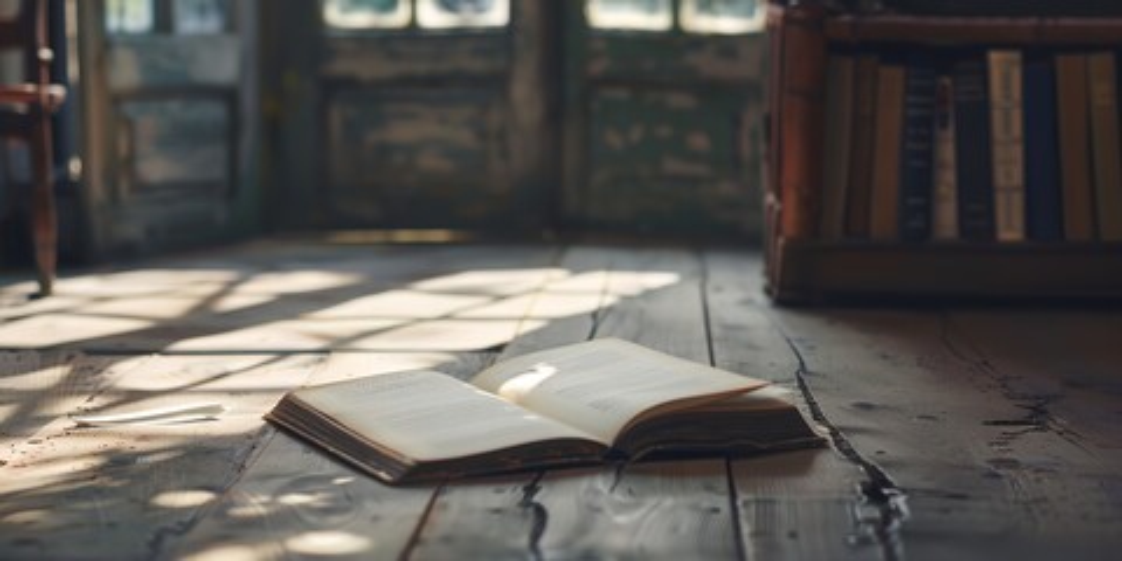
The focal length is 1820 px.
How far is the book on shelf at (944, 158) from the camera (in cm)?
339.8
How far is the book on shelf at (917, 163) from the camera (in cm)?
338.3
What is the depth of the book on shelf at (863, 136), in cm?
338.9
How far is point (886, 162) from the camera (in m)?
3.381
